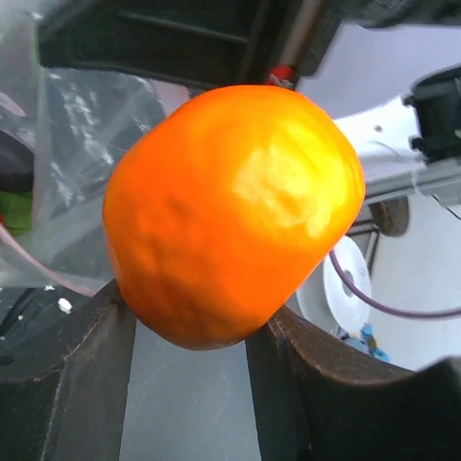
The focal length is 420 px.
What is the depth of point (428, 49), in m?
0.592
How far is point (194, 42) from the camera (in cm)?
15.8
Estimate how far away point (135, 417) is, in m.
0.513
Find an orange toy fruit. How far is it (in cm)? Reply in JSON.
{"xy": [234, 194], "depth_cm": 8.8}
